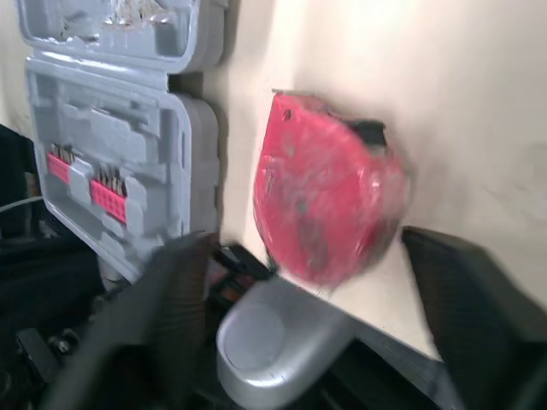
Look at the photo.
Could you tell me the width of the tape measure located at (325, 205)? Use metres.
0.05 m
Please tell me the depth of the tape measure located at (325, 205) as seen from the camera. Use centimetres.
10 cm
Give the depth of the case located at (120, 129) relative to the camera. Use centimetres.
19 cm
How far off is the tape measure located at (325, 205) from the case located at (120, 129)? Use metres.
0.14 m
